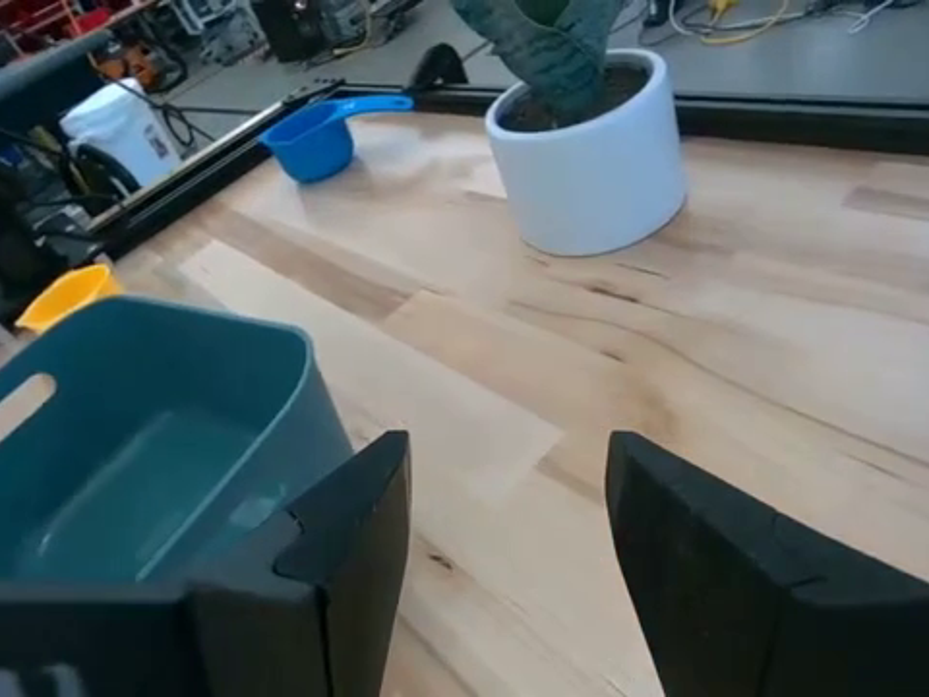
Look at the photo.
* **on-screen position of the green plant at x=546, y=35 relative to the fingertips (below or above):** above
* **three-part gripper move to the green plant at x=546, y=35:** right by 33 millimetres, up by 92 millimetres, forward by 234 millimetres
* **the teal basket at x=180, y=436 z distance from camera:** 351 millimetres
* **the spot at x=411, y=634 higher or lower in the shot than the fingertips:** lower
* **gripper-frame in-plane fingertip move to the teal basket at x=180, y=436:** left by 164 millimetres, down by 111 millimetres
